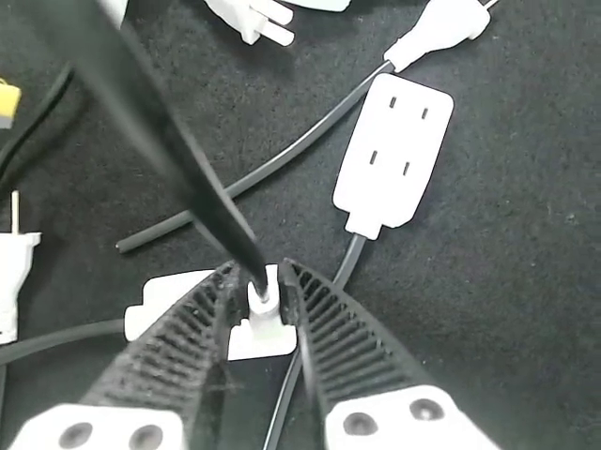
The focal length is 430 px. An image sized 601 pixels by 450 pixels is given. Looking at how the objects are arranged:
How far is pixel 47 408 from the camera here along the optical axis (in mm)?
151

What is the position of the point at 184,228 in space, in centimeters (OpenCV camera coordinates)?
(-4.1, 0.4, 16.0)

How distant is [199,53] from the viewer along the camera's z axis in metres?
0.168

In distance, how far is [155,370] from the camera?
8.7cm

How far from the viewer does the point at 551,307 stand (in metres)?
0.161

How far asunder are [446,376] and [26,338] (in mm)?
152

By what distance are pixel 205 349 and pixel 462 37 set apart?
5.89 inches

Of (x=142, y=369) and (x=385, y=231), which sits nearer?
(x=142, y=369)

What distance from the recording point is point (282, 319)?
0.402 ft

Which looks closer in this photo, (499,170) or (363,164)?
(363,164)

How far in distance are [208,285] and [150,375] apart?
32 mm

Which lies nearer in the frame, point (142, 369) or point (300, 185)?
point (142, 369)

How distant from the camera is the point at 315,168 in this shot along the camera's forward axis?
0.539 ft

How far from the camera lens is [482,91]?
170mm

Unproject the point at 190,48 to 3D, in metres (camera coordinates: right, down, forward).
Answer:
(-0.041, -0.067, 0.169)

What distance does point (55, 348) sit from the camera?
0.154m

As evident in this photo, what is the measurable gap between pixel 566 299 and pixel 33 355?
19.7 cm

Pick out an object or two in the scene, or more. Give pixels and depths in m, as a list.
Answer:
- dark lead (350, 258): 0.158 m
